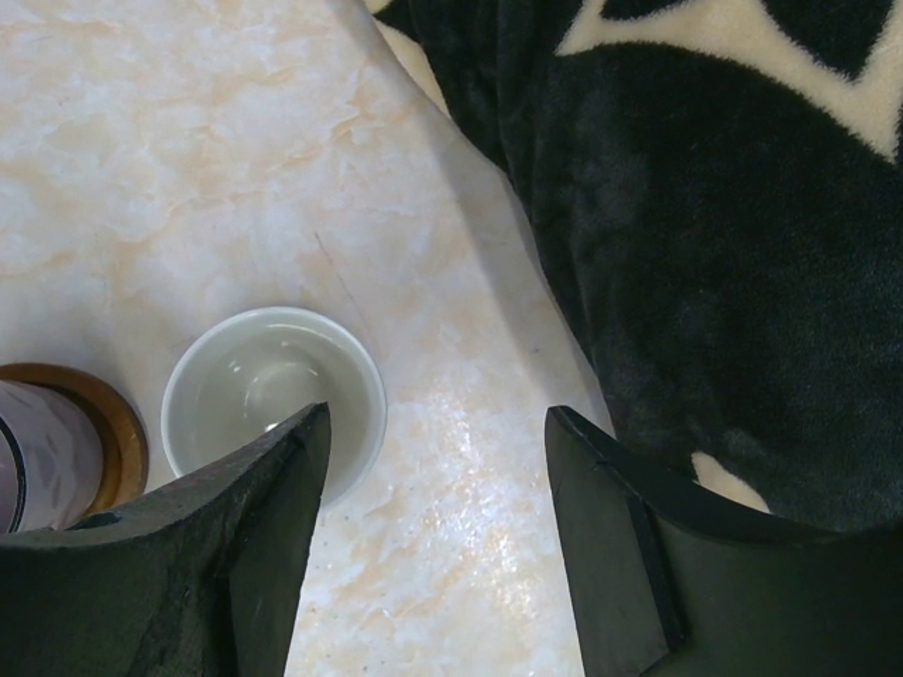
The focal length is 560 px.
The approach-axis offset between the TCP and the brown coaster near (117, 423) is 3 inches.
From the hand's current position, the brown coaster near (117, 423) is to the left.
